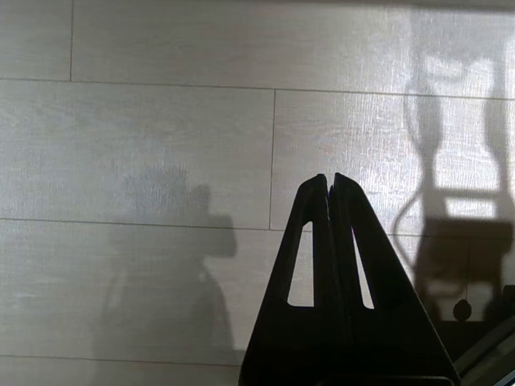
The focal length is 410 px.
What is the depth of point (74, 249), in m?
0.568
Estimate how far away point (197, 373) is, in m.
0.573
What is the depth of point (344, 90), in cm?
55.7
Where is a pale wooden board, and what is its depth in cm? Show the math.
Pixel: (31, 150)
Opposite edges: (79, 219), (84, 83)
Span in the image = sqrt((84 - 79)^2 + (219 - 83)^2) = 136 px
Real span: about 18.9 cm
Depth = focal length * real span / span in the image = 410 * 18.9 / 136 = 57.0 cm
